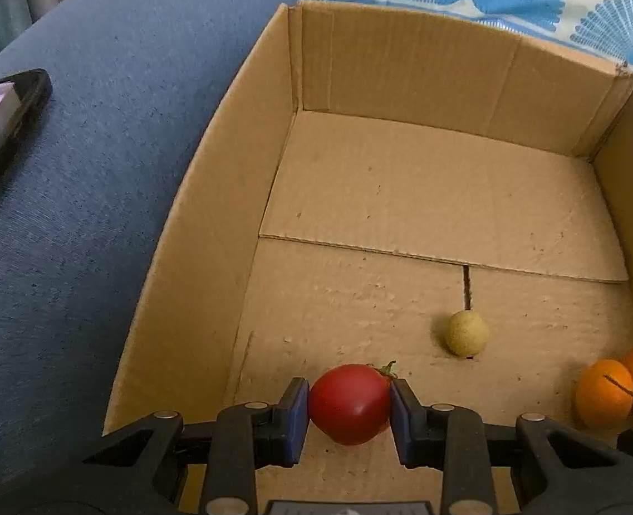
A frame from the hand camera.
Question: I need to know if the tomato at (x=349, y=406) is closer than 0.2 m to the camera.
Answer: yes

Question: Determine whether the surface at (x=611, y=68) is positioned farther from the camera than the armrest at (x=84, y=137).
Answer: yes

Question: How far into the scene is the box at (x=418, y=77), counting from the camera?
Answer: Looks like 0.289 m.

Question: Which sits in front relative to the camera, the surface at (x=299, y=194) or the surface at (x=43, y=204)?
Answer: It's the surface at (x=43, y=204).

